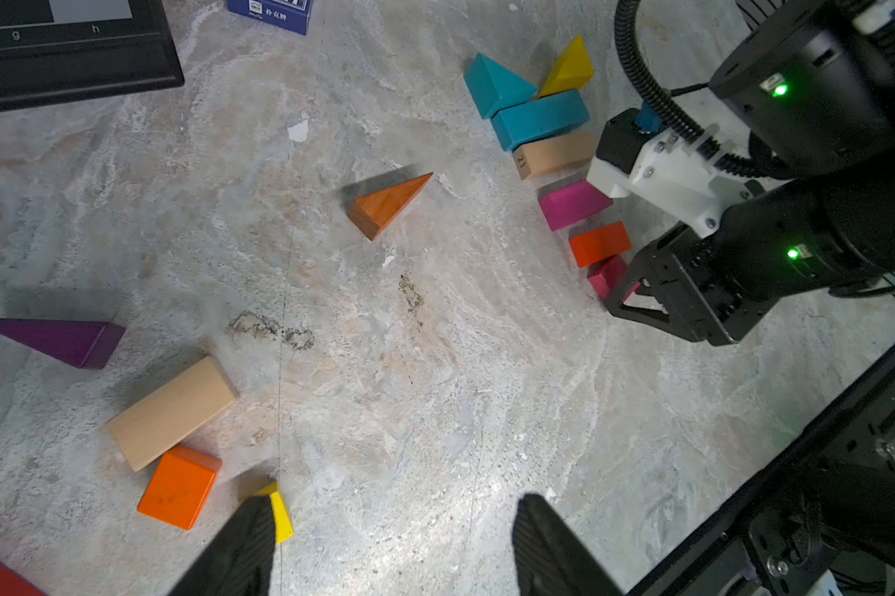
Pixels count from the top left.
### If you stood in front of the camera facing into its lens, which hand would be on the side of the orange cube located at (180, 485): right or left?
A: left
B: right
B

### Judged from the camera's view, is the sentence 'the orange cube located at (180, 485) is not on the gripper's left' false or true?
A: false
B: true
A

